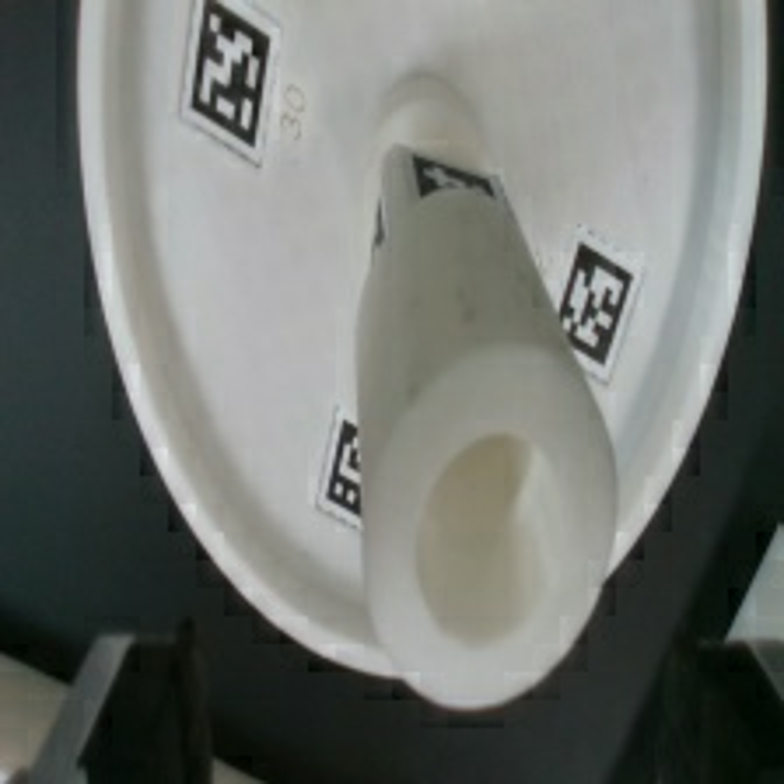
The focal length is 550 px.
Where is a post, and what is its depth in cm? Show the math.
Pixel: (474, 386)
Endpoints: (362, 428), (600, 419)
Span in pixels = √((600 − 362)² + (428 − 419)²) = 238 px
Physical span ≈ 3.9 cm
Depth = focal length × physical span ÷ span in pixels = 550 × 3.9 ÷ 238 = 9.0 cm
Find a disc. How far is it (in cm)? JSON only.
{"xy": [211, 316], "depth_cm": 18.9}
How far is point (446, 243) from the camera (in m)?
0.102
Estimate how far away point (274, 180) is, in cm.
18.0
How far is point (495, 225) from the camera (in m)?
0.108
